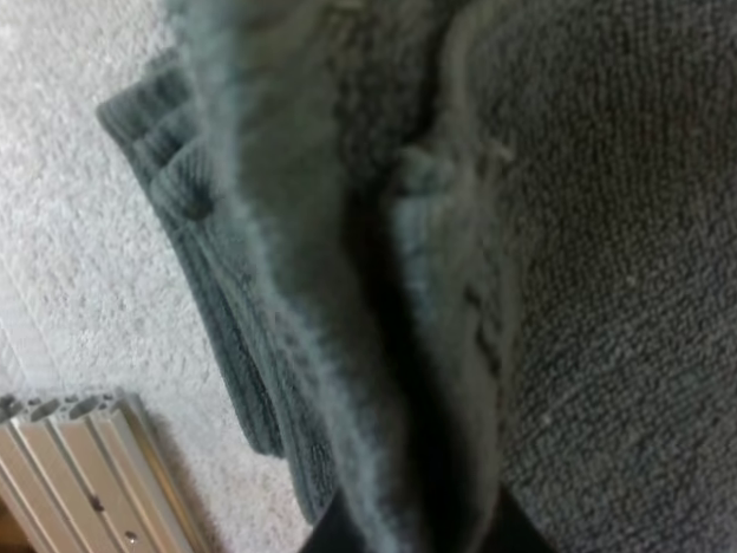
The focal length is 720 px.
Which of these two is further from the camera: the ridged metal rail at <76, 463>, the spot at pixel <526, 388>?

The ridged metal rail at <76, 463>.

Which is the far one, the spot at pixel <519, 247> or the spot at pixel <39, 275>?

The spot at pixel <39, 275>.

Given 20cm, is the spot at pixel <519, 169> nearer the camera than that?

Yes.

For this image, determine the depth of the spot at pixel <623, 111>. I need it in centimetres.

Around 12.1cm.

